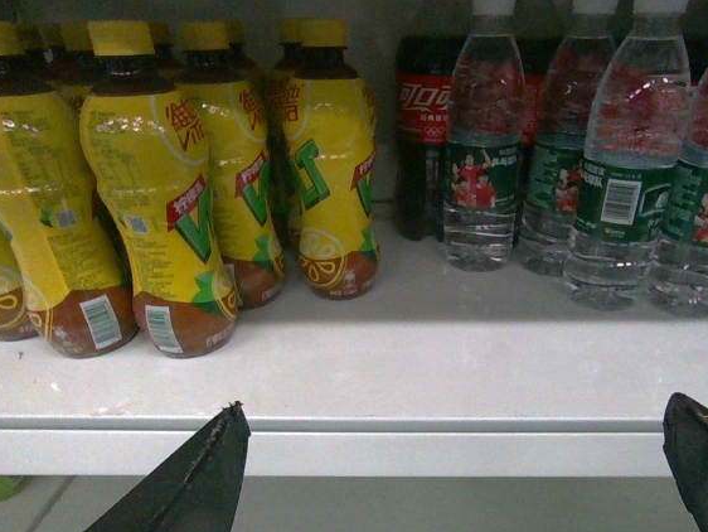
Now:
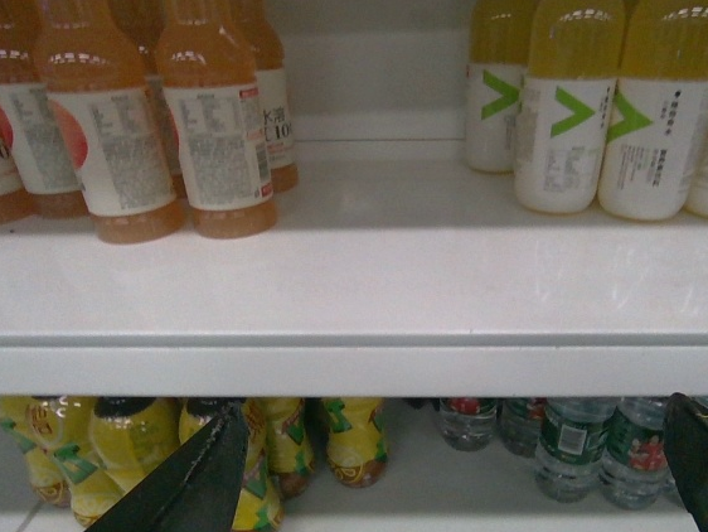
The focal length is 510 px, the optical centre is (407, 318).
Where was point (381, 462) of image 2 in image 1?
[368, 260]
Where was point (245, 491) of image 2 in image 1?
[178, 237]
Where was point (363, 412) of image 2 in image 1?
[343, 169]
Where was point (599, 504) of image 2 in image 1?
[649, 311]
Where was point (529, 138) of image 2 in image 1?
out of view
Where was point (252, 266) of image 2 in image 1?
out of view
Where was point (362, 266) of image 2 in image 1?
out of view
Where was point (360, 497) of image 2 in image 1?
[342, 307]
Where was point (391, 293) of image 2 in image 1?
out of view
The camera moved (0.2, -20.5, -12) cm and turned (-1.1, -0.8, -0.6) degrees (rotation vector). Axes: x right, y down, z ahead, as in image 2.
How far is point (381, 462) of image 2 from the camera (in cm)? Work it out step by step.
Match in image 1: (368, 260)
Lens distortion: small
Without the rotation = (368, 260) rotated by (1.1, 0.8, 0.6) degrees = (376, 250)
Disparity in y = 250 − 462 = -212 px
Pixels from centre = 250 − 318 = -68 px
Depth = (focal length × move down − pixels from centre × move ahead) / disparity = (510 × (-20.5) − (-68) × (-12)) / (-212) = (-10455 − 816) / (-212) = -11271 / (-212) = 53.2 cm
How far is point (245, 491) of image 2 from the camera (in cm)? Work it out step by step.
Match in image 1: (178, 237)
Lens distortion: small
Without the rotation = (178, 237) rotated by (1.1, 0.8, 0.6) degrees = (187, 225)
Disparity in y = 225 − 491 = -266 px
Pixels from centre = 225 − 318 = -93 px
Depth = (focal length × move down − pixels from centre × move ahead) / disparity = (510 × (-20.5) − (-93) × (-12)) / (-266) = (-10455 − 1116) / (-266) = -11571 / (-266) = 43.5 cm
